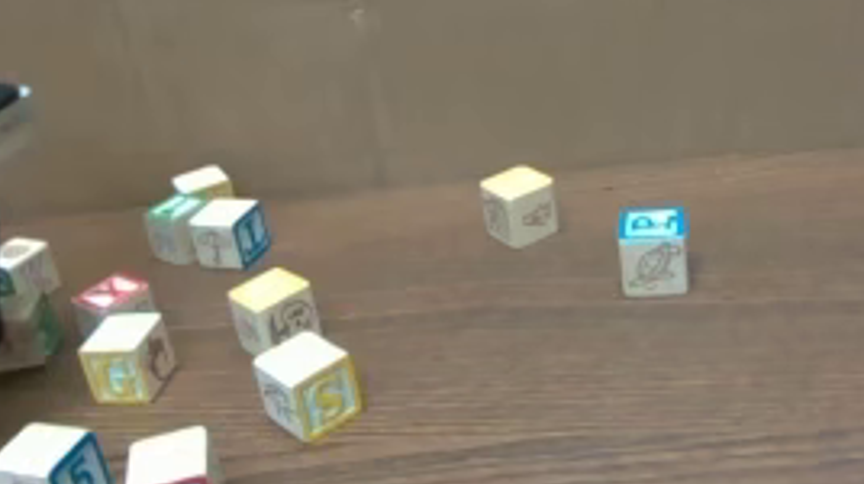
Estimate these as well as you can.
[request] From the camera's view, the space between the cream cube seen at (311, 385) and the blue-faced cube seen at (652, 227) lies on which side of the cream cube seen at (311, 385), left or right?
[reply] Right.
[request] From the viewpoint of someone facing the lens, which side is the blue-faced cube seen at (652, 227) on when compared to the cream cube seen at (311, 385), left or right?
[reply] Left.
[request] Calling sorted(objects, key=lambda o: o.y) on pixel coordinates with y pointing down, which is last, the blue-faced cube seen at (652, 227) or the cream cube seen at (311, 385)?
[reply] The cream cube.
